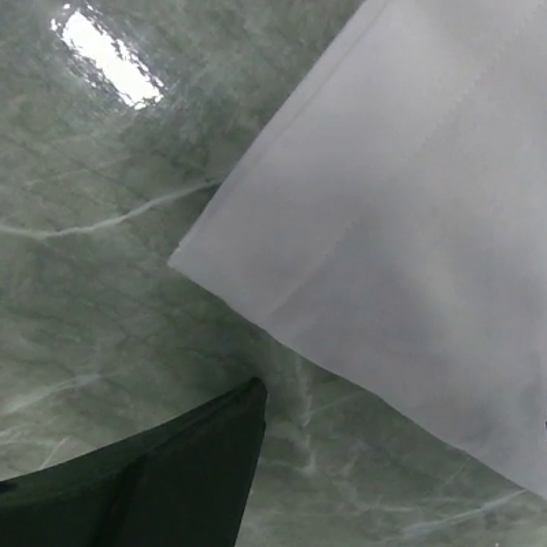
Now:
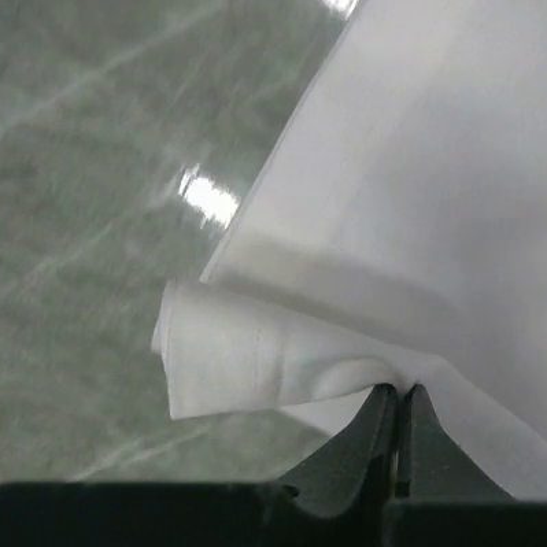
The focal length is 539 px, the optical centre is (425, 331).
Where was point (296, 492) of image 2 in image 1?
on the gripper
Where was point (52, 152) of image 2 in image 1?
out of view
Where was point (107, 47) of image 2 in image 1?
out of view
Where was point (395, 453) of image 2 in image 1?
on the gripper
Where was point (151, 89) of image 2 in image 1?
out of view
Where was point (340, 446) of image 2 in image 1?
on the gripper
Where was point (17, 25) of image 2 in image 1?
out of view
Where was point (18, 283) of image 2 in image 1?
out of view
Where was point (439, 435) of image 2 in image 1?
on the gripper
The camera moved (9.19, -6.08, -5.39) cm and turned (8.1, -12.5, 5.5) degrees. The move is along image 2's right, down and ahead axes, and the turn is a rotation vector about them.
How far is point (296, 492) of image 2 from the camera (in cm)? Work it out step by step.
Match in image 1: it moves with the camera, so can't triangulate
Depth ≈ 7.5 cm
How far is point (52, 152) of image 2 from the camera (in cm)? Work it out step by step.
Match in image 1: out of view, so can't triangulate
Depth ≈ 15.3 cm
